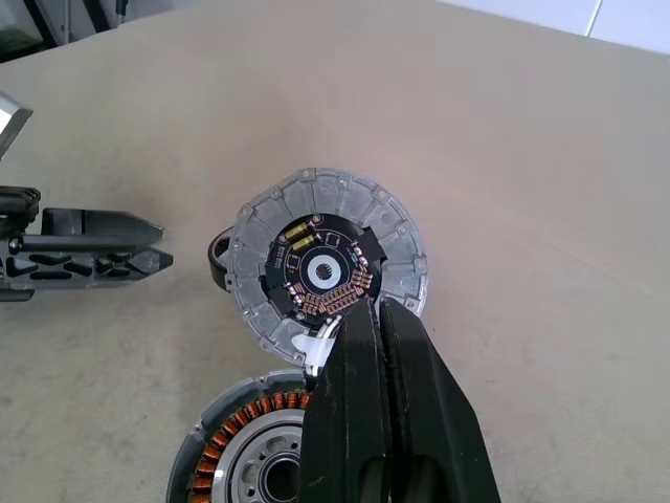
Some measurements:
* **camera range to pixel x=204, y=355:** 22.2 cm
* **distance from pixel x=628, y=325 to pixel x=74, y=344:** 30.6 cm
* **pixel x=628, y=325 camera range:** 22.0 cm
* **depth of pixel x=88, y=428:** 19.5 cm
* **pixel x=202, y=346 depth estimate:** 22.6 cm
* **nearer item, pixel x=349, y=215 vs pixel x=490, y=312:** pixel x=349, y=215
